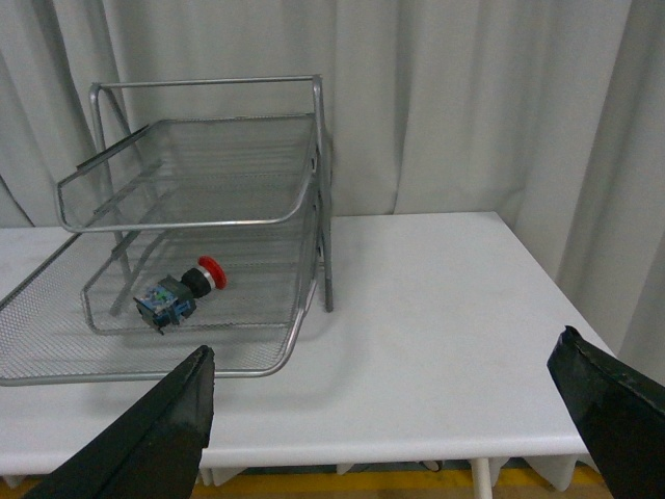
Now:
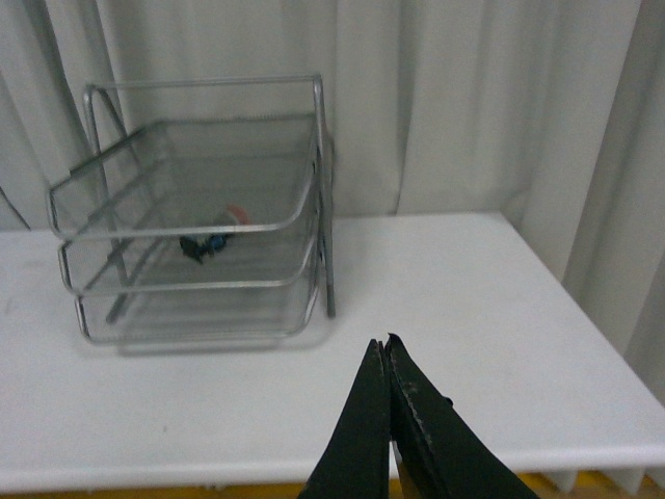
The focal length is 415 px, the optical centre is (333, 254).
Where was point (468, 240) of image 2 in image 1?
[463, 238]
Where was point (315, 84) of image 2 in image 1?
[314, 85]
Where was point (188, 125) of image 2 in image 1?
[191, 124]
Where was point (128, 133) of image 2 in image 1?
[132, 131]
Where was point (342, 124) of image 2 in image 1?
[341, 124]
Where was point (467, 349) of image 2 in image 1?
[460, 342]
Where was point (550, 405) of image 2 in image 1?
[540, 395]
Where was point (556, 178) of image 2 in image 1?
[550, 177]
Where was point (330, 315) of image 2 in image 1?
[328, 309]
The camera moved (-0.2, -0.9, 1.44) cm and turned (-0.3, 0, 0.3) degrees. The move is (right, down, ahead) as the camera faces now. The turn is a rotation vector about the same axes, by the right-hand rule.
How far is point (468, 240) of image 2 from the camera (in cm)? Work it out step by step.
Match in image 1: (463, 238)
Lens distortion: small
Corrected for the turn = (463, 238) rotated by (0.3, 0, -0.3) degrees = (463, 235)
Shift in x = 463 − 468 = -5 px, too small to triangulate
Depth ≈ 66.9 cm
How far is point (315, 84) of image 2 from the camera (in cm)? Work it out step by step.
Match in image 1: (314, 85)
Lens distortion: small
Corrected for the turn = (314, 85) rotated by (0.3, 0, -0.3) degrees = (313, 83)
Shift in x = 313 − 315 = -2 px, too small to triangulate
Depth ≈ 48.2 cm
